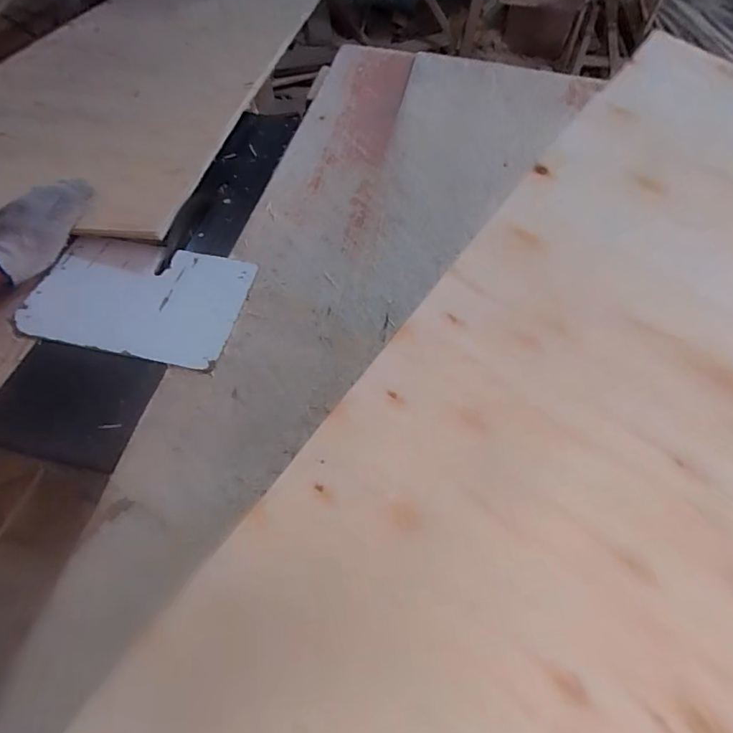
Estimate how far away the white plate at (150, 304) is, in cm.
58.6
